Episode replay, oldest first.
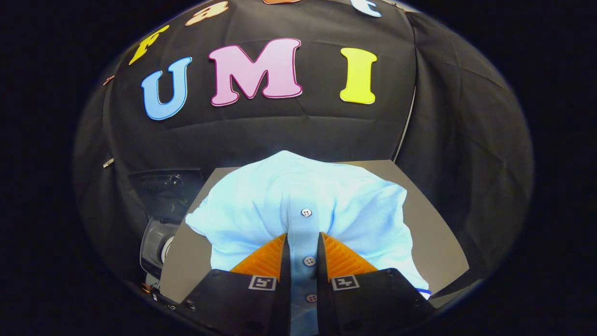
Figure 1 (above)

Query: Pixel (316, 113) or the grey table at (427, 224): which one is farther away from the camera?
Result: pixel (316, 113)
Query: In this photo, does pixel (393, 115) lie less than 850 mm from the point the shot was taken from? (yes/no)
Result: yes
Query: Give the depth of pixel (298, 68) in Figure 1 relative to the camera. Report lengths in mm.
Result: 493 mm
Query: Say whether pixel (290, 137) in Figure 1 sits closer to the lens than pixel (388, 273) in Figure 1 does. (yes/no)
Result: no
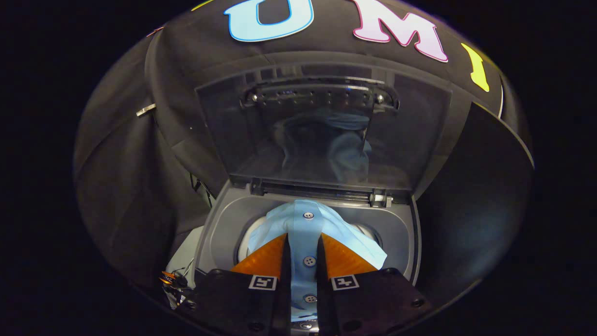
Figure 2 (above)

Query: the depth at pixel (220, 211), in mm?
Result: 270 mm
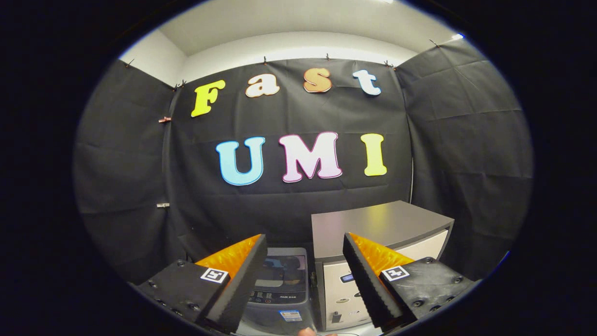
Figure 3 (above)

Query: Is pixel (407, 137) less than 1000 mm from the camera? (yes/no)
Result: yes
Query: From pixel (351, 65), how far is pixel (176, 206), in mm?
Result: 1023 mm
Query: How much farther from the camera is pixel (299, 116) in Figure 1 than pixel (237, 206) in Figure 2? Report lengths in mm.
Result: 312 mm
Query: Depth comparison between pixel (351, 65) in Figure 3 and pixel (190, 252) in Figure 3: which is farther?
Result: pixel (351, 65) in Figure 3
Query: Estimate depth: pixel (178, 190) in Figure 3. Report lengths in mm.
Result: 474 mm
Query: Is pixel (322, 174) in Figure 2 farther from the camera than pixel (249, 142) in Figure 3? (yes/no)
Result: no
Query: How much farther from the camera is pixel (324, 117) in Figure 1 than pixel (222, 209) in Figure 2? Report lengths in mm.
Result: 342 mm
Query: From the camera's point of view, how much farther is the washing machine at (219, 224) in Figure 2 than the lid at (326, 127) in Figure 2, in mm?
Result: 64 mm
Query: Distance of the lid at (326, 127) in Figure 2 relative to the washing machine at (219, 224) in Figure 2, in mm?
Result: 266 mm
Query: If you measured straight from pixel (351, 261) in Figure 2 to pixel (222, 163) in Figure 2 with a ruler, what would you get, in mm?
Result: 283 mm
